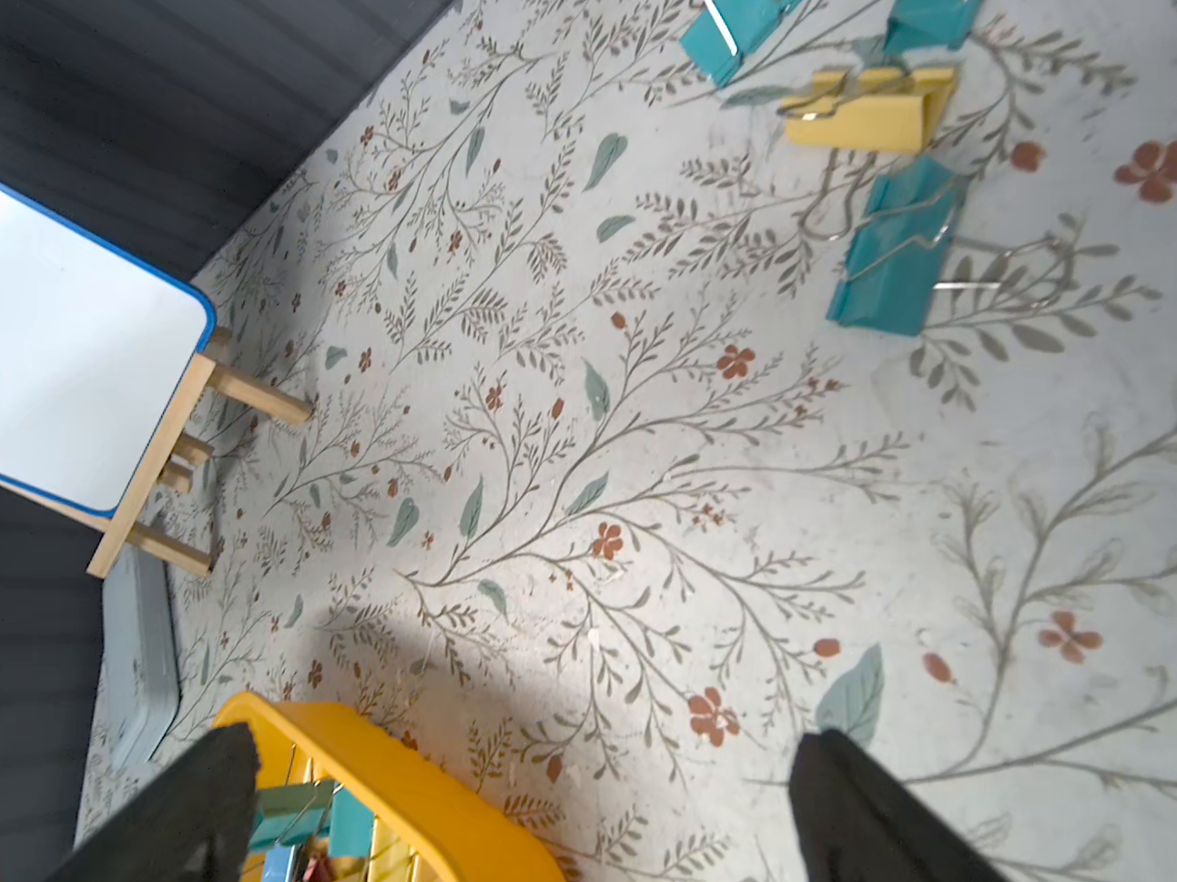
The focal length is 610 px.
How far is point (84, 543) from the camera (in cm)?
73.0
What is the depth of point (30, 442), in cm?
44.6
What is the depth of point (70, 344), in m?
0.41
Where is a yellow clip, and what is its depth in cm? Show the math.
Pixel: (880, 113)
Opposite edges: (780, 110), (944, 110)
Span in the image = 944 - 780 = 164 px
Physical span ≈ 5.5 cm
Depth = focal length * physical span / span in the image = 610 * 5.5 / 164 = 20.5 cm
